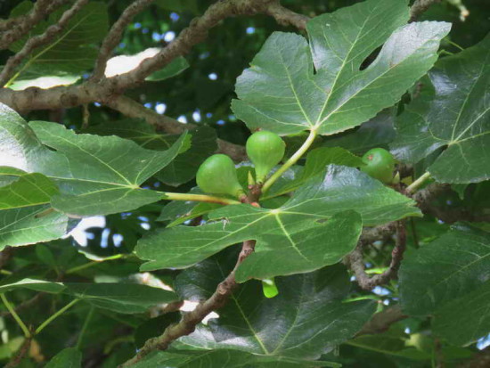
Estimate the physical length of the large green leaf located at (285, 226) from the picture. 18.1 cm
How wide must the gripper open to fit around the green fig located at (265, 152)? 2.6 cm
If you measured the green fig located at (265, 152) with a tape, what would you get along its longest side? 3.7 cm
